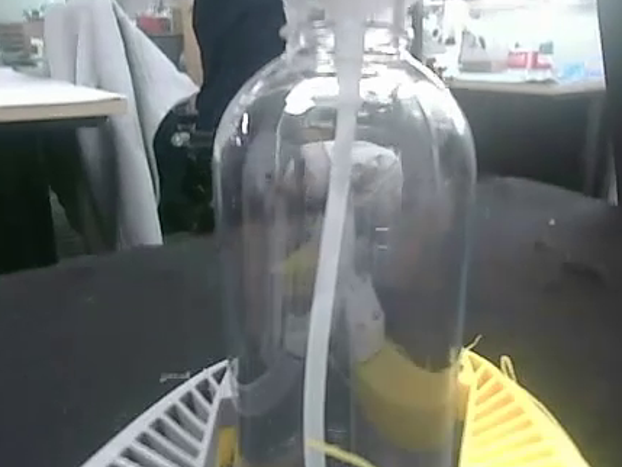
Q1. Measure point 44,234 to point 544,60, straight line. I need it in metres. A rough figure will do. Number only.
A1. 1.58

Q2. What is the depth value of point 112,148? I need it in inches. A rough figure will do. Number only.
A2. 61

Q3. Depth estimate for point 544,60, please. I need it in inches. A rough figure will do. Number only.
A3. 83

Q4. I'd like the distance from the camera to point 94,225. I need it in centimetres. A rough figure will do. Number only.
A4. 166

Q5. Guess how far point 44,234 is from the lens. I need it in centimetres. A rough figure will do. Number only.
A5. 147

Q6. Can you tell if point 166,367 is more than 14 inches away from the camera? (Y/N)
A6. N

